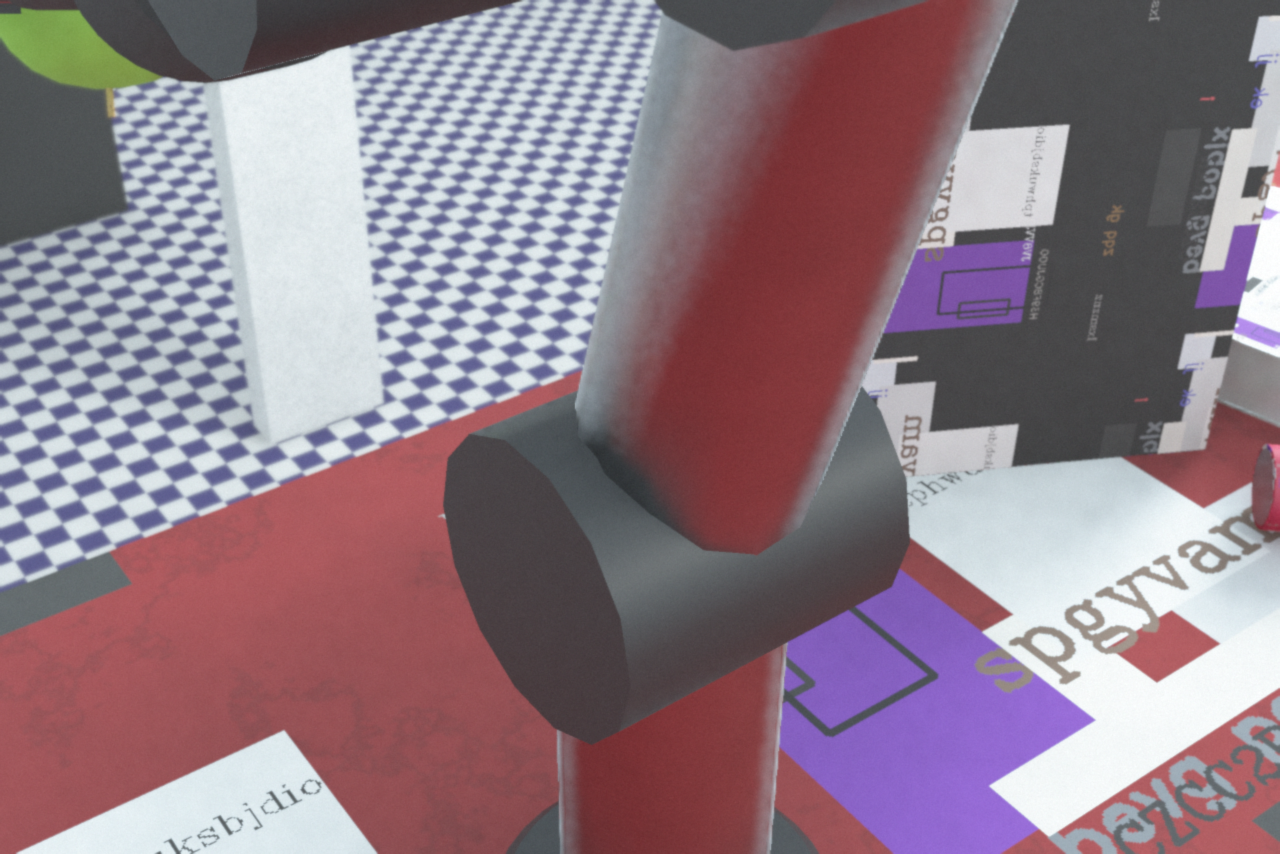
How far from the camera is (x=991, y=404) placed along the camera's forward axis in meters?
0.662

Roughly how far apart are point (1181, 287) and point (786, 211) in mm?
407

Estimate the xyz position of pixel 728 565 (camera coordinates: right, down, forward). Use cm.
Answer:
(1.8, 2.9, 35.1)

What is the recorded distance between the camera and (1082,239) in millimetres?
624

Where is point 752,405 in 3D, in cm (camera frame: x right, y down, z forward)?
(2.1, -0.4, 31.5)

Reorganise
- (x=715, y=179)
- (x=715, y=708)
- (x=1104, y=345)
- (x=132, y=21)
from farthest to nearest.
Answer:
(x=1104, y=345), (x=132, y=21), (x=715, y=708), (x=715, y=179)

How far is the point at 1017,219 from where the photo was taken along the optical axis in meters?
0.614

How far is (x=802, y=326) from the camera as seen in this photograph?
30.1 cm

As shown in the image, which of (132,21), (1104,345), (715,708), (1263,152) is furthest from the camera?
(1104,345)

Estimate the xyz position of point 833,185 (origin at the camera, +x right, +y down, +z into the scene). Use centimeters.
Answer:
(3.2, -4.0, 27.6)

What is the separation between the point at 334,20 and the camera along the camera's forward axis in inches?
13.35

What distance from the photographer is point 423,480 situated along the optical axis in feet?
2.205

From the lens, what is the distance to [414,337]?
7.787ft

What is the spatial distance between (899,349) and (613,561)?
32.3cm

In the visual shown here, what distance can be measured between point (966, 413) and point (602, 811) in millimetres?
304

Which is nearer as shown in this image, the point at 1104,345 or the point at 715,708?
the point at 715,708

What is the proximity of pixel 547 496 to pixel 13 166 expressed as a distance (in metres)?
2.395

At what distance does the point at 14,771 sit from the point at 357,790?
11.2 cm

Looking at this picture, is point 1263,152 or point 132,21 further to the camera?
point 1263,152

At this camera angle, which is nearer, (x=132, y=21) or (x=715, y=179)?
(x=715, y=179)

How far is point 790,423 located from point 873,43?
8.9 centimetres

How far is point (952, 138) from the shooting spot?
281 mm

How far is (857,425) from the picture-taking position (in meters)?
0.372
